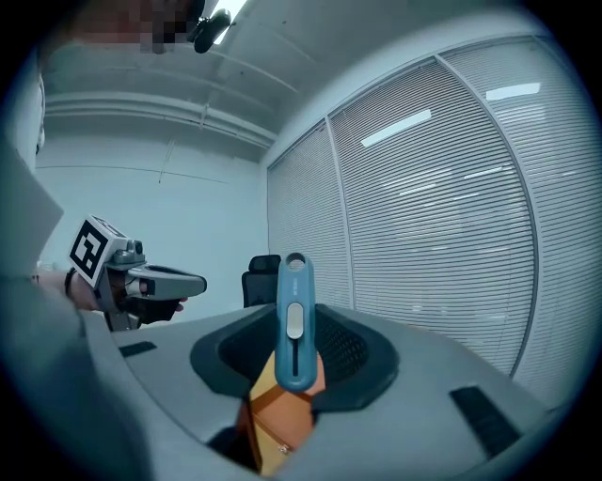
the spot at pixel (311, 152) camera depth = 1.273 meters
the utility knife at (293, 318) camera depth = 0.091 meters
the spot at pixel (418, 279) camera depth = 0.616 meters
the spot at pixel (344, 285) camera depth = 0.973 meters
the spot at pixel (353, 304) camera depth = 0.884 meters
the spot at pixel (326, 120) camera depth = 1.104 meters
